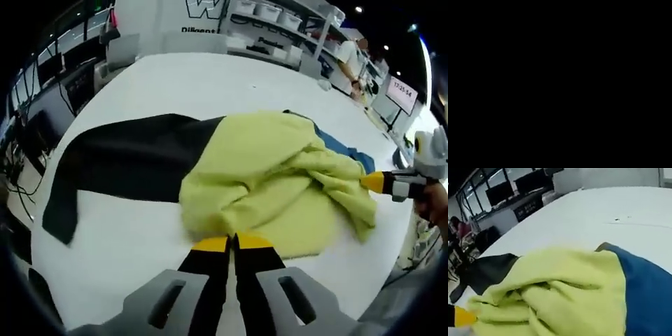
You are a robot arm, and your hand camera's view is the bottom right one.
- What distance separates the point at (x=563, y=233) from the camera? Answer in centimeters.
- 42.0 centimeters
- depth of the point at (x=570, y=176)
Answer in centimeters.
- 210.7 centimeters
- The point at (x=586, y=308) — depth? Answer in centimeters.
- 15.4 centimeters
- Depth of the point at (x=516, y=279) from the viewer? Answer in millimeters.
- 231 millimeters
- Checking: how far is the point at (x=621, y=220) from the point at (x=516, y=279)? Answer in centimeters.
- 30.7 centimeters
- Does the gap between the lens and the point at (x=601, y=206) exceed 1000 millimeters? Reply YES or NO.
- NO
